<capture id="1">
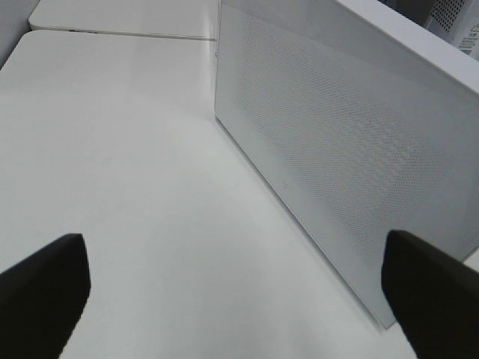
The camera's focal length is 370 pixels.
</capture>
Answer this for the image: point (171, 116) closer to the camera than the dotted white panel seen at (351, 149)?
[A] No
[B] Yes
[A] No

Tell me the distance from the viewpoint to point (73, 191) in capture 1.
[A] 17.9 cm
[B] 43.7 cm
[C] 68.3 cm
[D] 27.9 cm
[B] 43.7 cm

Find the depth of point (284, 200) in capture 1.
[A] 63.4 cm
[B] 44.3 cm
[B] 44.3 cm

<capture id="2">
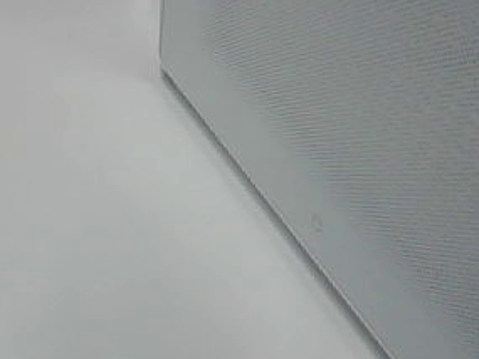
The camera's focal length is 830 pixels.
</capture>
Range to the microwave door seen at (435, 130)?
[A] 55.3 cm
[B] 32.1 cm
[B] 32.1 cm

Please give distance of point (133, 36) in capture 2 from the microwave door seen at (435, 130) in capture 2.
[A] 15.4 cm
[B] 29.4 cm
[B] 29.4 cm

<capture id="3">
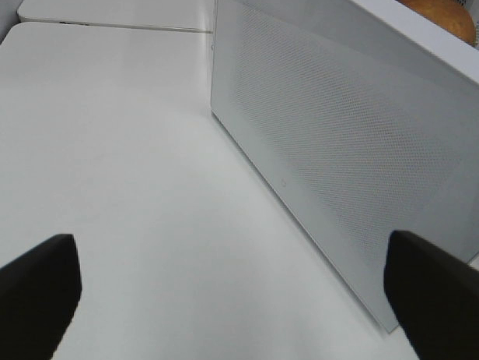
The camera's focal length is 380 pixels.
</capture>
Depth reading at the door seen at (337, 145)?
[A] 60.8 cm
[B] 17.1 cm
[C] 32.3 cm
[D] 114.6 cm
[C] 32.3 cm

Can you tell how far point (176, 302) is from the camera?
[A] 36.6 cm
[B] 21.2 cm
[A] 36.6 cm

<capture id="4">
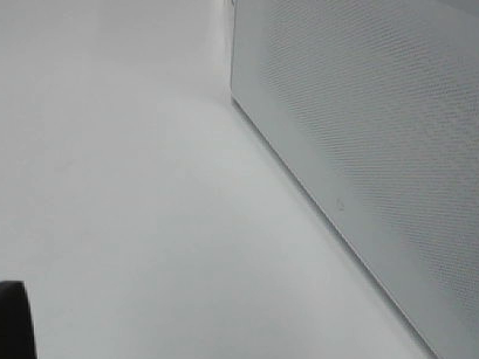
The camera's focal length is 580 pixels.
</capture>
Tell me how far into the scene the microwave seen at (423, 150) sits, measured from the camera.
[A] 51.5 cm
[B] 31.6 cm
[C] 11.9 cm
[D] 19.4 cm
[B] 31.6 cm

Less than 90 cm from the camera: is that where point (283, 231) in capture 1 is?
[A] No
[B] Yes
[B] Yes

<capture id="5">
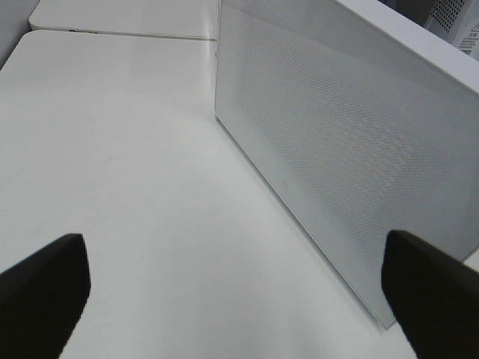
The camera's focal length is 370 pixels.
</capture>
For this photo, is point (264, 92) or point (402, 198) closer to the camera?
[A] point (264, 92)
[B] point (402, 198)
[B] point (402, 198)

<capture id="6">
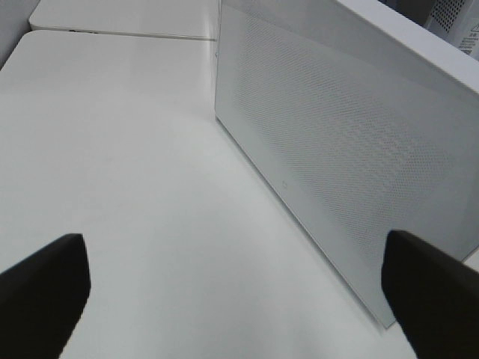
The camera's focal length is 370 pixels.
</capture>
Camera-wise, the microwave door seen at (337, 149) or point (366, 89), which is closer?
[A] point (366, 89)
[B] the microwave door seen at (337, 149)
[A] point (366, 89)

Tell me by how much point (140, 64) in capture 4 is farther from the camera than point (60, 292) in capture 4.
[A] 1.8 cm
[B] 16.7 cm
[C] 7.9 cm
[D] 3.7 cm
[B] 16.7 cm

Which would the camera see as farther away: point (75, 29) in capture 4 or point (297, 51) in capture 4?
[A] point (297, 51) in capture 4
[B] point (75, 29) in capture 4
[B] point (75, 29) in capture 4

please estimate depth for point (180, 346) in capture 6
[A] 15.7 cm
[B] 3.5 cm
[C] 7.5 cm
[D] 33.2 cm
[D] 33.2 cm

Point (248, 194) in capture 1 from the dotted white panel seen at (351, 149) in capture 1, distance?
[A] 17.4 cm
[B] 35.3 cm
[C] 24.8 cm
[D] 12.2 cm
[A] 17.4 cm

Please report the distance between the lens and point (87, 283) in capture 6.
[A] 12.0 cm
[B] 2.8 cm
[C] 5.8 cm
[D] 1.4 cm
[A] 12.0 cm

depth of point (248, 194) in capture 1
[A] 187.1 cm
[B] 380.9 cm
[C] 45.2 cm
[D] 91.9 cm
[C] 45.2 cm

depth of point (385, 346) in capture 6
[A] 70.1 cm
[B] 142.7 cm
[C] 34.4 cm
[C] 34.4 cm

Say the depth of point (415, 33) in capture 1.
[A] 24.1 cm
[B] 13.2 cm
[A] 24.1 cm

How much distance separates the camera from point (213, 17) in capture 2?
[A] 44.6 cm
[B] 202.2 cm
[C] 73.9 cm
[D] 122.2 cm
[A] 44.6 cm

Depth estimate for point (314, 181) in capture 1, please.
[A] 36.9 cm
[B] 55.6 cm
[A] 36.9 cm

